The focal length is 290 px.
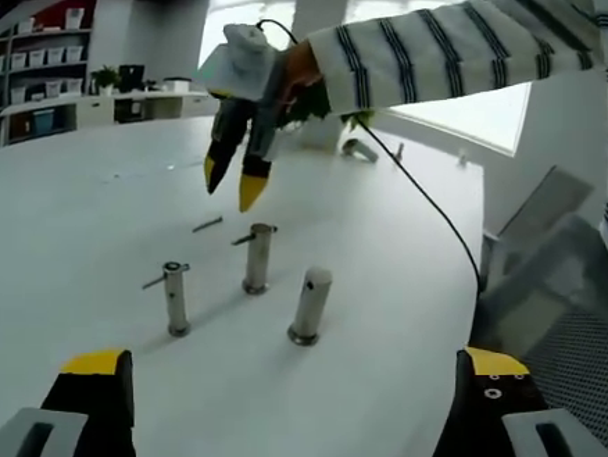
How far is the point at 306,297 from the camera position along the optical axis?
0.209 m

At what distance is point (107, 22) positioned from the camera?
337.3cm

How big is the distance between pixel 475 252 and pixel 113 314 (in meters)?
0.525

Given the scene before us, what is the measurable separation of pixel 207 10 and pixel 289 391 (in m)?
4.961

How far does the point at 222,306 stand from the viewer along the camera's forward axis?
249 mm

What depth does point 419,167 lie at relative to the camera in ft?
3.411

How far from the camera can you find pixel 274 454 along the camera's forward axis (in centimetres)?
13.9

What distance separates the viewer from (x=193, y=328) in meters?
0.218

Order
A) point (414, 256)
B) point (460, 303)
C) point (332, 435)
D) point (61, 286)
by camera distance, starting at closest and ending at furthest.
point (332, 435), point (61, 286), point (460, 303), point (414, 256)

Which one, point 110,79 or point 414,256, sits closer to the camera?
point 414,256

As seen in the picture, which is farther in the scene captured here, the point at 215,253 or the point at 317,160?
the point at 317,160

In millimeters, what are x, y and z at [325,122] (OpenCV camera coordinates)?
(73, -347, 926)

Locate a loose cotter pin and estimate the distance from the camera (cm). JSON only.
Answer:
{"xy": [207, 221], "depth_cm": 37.9}

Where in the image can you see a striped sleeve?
(450, 40)

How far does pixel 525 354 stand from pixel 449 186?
2.365 ft

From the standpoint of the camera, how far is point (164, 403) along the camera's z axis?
15.1cm

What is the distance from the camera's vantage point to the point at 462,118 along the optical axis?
2100mm

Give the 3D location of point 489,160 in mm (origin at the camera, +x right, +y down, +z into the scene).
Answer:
(1528, -552, 2026)

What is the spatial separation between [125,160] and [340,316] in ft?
1.850
